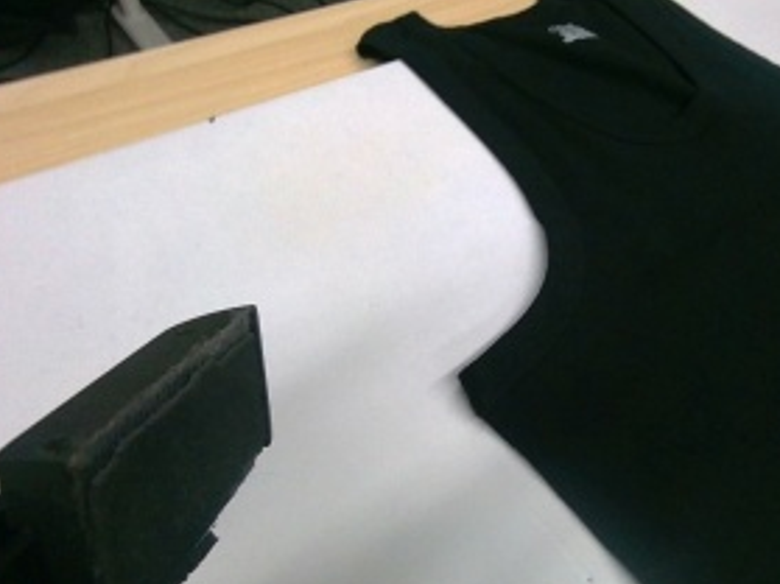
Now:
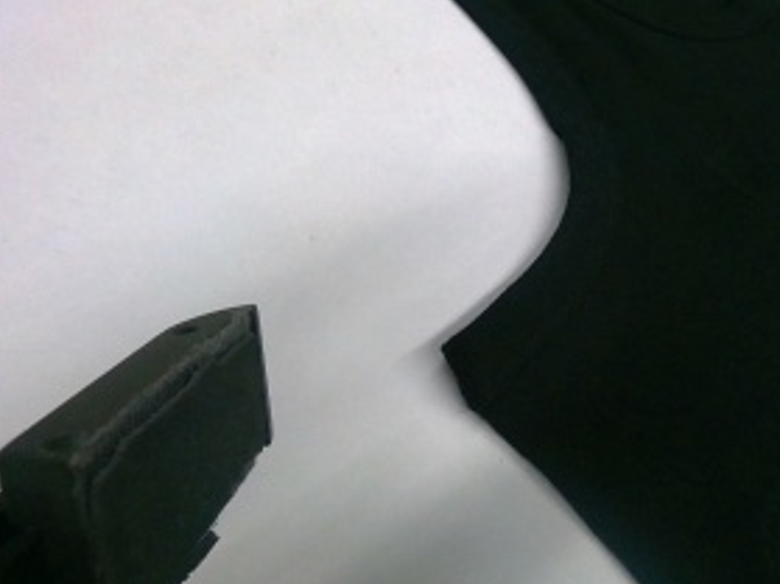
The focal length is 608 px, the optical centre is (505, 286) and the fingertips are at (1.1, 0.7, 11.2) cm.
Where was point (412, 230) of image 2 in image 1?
[437, 297]
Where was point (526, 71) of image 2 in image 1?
[521, 178]
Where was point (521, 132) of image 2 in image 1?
[516, 224]
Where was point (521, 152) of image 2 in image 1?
[515, 239]
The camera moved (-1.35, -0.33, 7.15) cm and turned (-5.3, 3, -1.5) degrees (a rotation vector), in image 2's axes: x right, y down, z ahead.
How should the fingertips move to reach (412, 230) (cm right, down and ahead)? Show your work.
Same point in image 1: (437, 297)
Lens distortion: small
Without the rotation = (437, 297) rotated by (5.3, -3, 1.5) degrees = (405, 238)
Disparity in y = 238 - 230 = 8 px, too small to triangulate
Depth by eye ≈ 16.1 cm
Right of the camera = (x - centre x) × depth / focal length = (412 - 505) × 16.1 / 608 = -2.5 cm
Down from the camera = (y - centre y) × depth / focal length = (230 - 286) × 16.1 / 608 = -1.5 cm
From the fingertips = (right, down, depth) - fingertips = (-2.5, -1.5, 16.1) - (1.1, 0.7, 11.2) = (-3.6, -2.2, 4.9) cm
Between the fingers? no
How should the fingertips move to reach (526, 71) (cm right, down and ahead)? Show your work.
Same point in image 1: (521, 178)
Lens distortion: small
Without the rotation = (521, 178) rotated by (5.3, -3, 1.5) degrees = (493, 119)
Disparity in y = 119 - 71 = 48 px
Pixels from centre = 119 - 286 = -167 px
Depth = (focal length × move down - pixels from centre × move ahead) / disparity = (608 × (-0.33) - (-167) × 7.15) / 48 = (-200.64 - (-1194.05)) / 48 = 993.41 / 48 = 20.7 cm
Right of the camera = (x - centre x) × depth / focal length = (526 - 505) × 20.7 / 608 = 0.7 cm
Down from the camera = (y - centre y) × depth / focal length = (71 - 286) × 20.7 / 608 = -7.3 cm
From the fingertips = (right, down, depth) - fingertips = (0.7, -7.3, 20.7) - (1.1, 0.7, 11.2) = (-0.4, -8.0, 9.5) cm
Between the fingers? no
